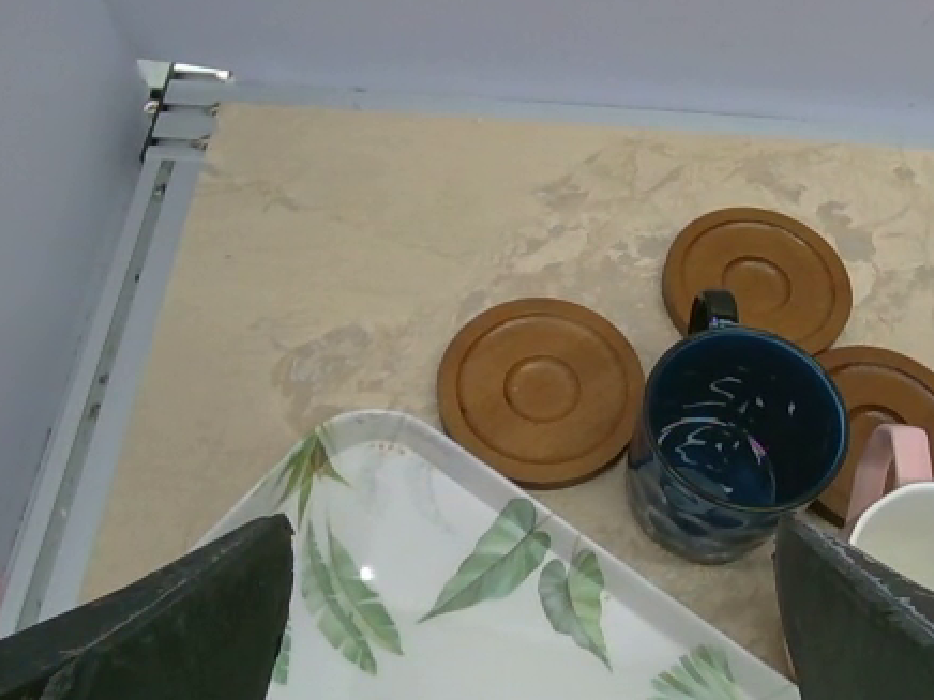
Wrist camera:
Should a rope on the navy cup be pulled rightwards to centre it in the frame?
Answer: no
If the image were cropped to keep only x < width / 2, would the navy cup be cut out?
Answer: yes
